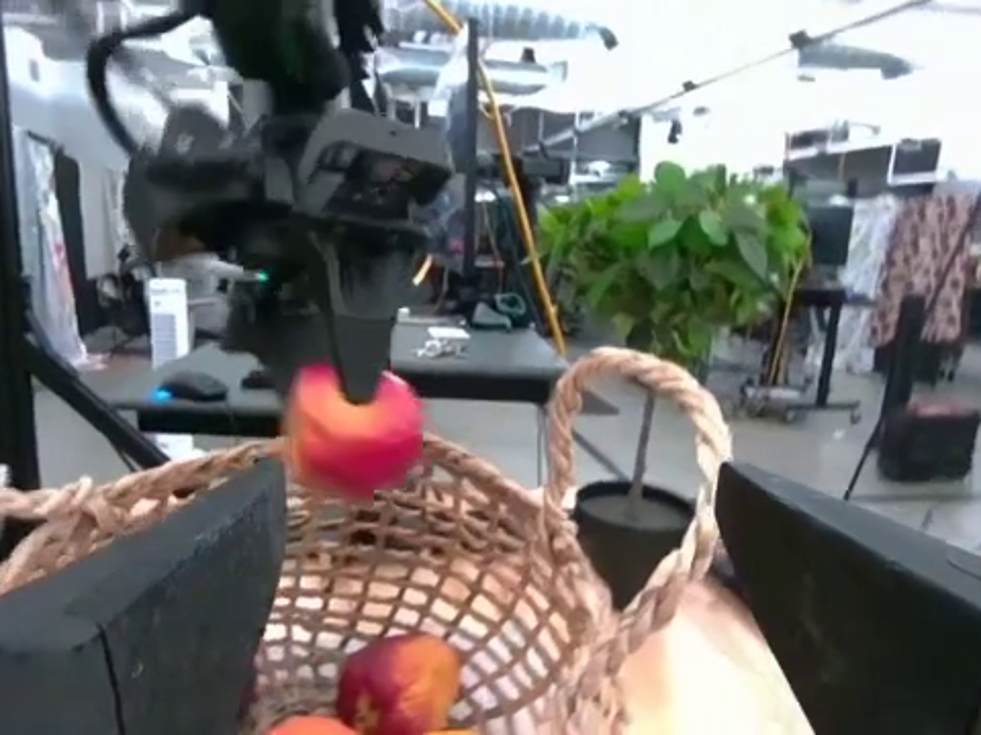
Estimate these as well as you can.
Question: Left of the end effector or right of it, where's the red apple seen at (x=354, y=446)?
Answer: The side of the gripper that the red apple seen at (x=354, y=446) is on is the left.

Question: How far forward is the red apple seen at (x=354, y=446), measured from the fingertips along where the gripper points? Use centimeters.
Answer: In the pointing direction, the distance still to close between the jaws and the red apple seen at (x=354, y=446) is 17.2 cm.

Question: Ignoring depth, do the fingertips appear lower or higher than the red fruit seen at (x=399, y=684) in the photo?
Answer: In the photo, the fingertips appear higher than the red fruit seen at (x=399, y=684).

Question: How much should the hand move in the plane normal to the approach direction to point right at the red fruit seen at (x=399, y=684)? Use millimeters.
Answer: The alignment correction needed for the red fruit seen at (x=399, y=684) in the tool frame is 44 mm left and 278 mm down.

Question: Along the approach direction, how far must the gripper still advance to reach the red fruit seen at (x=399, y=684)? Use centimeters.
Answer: The along-axis distance from the fingertips to the red fruit seen at (x=399, y=684) works out to 22.6 cm.

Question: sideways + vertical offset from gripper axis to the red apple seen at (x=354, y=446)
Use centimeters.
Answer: To line the gripper up with the red apple seen at (x=354, y=446) in its own frame, it should move 5.4 cm left and 8.1 cm down.

